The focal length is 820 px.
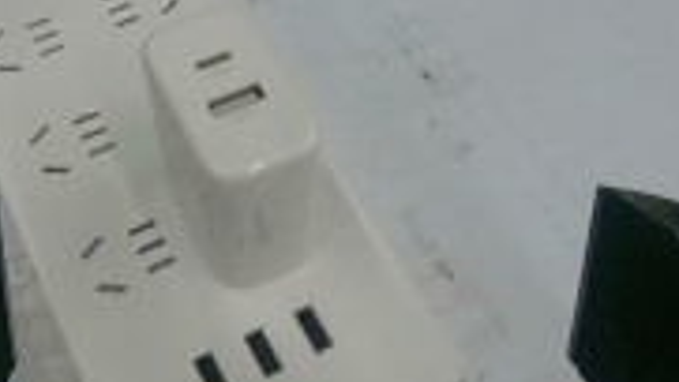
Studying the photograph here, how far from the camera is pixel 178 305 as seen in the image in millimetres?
203

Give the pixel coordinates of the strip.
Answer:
(185,215)

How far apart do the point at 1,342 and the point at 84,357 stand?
0.086 metres

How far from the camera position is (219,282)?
0.679 feet

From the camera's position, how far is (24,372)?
0.720 ft

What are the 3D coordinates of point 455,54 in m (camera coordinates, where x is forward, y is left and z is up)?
(0.296, -0.039, 0.046)

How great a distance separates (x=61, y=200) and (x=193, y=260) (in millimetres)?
42

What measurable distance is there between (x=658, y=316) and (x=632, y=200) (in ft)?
0.049

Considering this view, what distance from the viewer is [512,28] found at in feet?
1.000

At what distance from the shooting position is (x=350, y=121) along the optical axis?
10.91 inches

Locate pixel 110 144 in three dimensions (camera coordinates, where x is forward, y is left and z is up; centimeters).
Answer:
(23.0, 6.5, 1.3)

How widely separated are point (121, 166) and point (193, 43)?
0.179ft

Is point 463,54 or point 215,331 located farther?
point 463,54

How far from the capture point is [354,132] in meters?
0.275

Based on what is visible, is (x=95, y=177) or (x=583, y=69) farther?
(x=583, y=69)

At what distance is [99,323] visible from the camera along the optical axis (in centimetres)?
19.9

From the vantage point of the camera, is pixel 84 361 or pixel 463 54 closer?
pixel 84 361

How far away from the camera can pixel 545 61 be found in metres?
0.297
